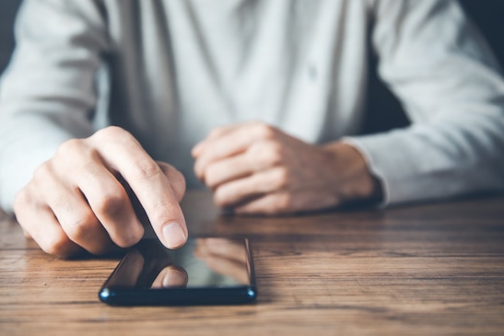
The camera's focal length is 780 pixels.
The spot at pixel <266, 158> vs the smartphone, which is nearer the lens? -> The smartphone.
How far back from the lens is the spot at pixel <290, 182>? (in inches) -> Around 22.5 in.
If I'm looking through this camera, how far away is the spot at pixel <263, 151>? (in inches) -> Around 22.8 in.
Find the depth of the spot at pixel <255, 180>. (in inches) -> Around 22.4 in.
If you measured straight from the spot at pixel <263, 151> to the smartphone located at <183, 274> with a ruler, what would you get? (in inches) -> Around 8.0 in.
